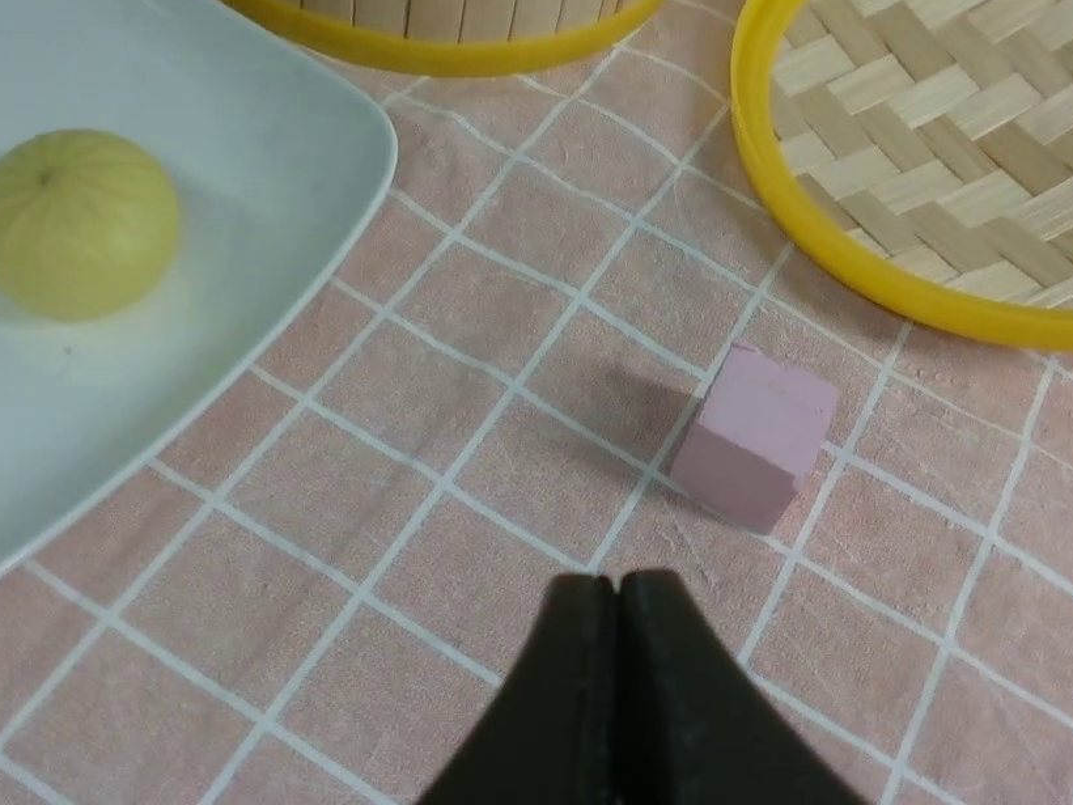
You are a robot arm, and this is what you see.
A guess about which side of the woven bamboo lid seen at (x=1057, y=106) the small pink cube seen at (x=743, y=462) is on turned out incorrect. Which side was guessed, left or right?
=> right
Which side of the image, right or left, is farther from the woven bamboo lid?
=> left
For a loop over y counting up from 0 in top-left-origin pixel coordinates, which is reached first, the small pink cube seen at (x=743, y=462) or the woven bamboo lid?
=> the woven bamboo lid
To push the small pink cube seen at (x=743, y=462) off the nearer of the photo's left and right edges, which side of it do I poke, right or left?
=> left
